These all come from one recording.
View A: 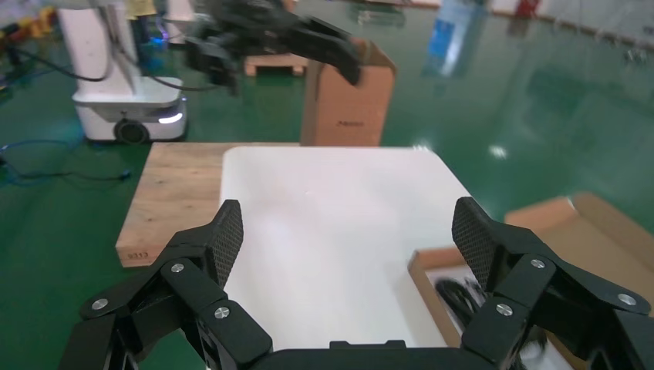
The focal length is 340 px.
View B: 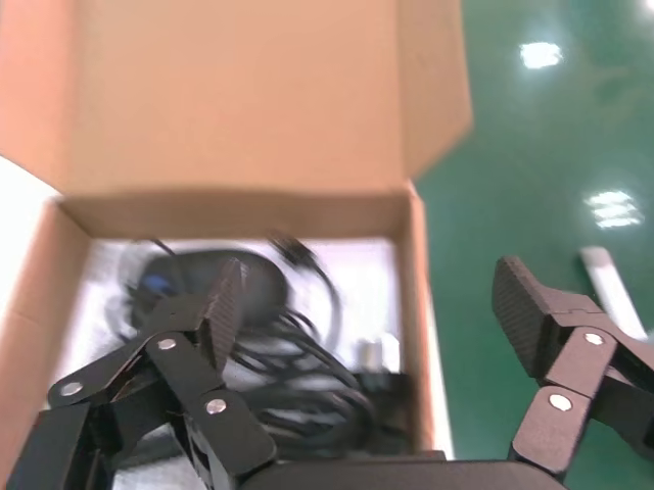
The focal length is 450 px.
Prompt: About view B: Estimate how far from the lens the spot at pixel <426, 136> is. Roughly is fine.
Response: 1 foot

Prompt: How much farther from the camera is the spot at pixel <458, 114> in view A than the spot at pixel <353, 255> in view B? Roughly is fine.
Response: 8 feet

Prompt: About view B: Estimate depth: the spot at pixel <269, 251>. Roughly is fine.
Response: 1 foot

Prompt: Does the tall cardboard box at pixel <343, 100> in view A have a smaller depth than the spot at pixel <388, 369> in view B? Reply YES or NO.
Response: NO

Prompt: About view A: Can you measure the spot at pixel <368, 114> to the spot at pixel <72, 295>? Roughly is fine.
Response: 4 feet

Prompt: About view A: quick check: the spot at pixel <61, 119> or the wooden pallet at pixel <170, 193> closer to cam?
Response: The wooden pallet at pixel <170, 193>

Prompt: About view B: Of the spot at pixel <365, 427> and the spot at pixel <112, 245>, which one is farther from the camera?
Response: The spot at pixel <112, 245>

